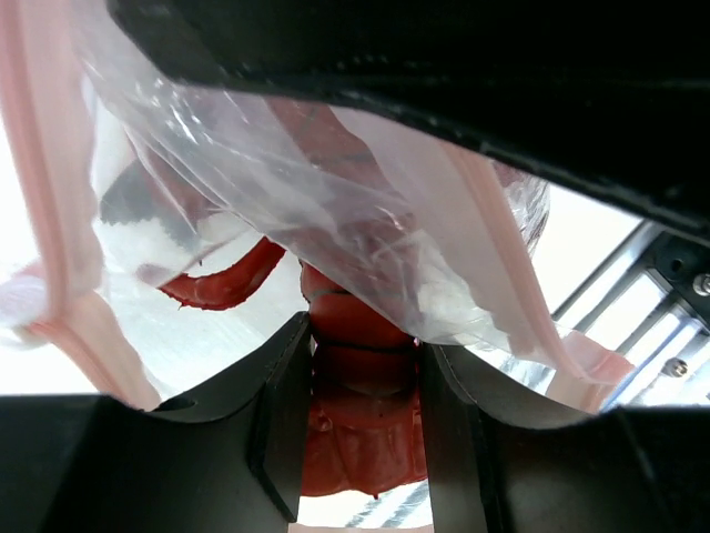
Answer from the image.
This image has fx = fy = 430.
Give the depth of the red lobster at 361,444 relative to the camera. Give it in mm. roughly 134 mm
Check the photo: how much farther is point 430,424 than point 484,440? Give it in mm. roughly 48 mm
From where this photo was taken, how far away is point 326,509? Give it in mm. roughly 260 mm
